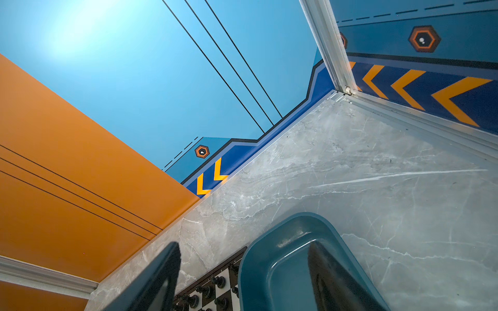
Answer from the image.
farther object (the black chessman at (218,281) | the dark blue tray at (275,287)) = black chessman
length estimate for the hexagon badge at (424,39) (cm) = 4.6
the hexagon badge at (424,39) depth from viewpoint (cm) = 27.6
